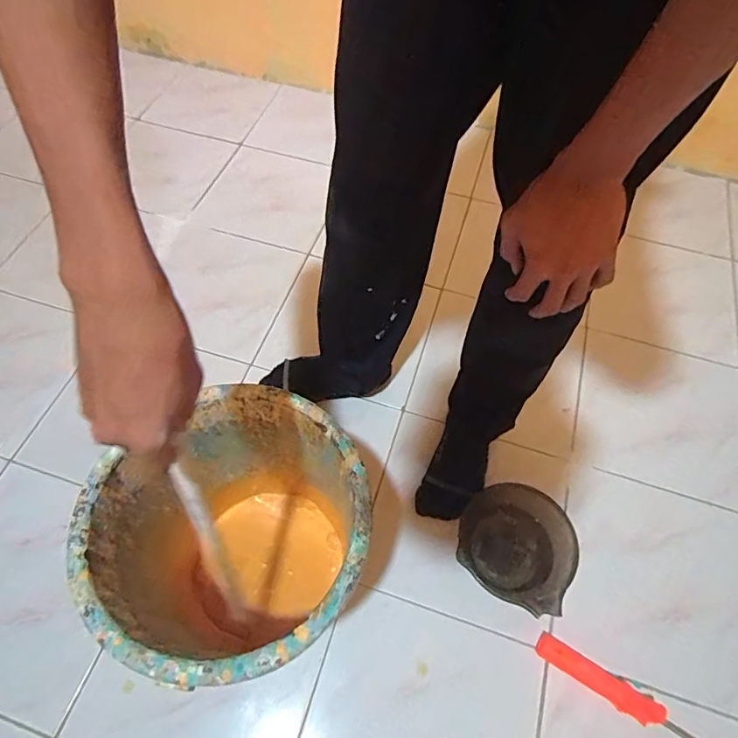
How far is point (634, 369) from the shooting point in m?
0.972

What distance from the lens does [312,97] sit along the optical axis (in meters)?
1.378

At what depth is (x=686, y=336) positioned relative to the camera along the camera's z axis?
1029 mm

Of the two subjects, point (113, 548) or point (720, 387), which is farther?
point (720, 387)

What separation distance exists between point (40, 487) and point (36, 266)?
0.494m

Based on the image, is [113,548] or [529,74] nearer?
[529,74]

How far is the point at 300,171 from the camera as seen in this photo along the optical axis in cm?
124.9

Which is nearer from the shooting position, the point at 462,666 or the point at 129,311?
the point at 129,311

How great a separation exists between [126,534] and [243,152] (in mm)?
1027

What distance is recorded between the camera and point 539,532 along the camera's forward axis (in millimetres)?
769

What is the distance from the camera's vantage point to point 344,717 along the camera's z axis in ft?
2.181

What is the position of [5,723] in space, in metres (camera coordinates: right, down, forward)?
(-0.471, 0.459, 0.642)

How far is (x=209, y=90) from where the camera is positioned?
1.339m

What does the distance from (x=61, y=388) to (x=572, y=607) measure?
3.106 feet

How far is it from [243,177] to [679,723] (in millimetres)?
1320

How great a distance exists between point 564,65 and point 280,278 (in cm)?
71.2

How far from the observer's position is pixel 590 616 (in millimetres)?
767

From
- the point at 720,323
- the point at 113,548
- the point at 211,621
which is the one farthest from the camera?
the point at 720,323

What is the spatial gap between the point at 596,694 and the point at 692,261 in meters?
0.902

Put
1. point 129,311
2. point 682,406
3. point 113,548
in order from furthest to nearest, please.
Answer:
1. point 682,406
2. point 113,548
3. point 129,311

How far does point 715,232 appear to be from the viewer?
3.744ft

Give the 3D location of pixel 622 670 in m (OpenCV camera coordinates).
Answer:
(0.372, 0.443, 0.729)

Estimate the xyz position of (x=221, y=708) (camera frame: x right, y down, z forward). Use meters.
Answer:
(-0.202, 0.466, 0.680)
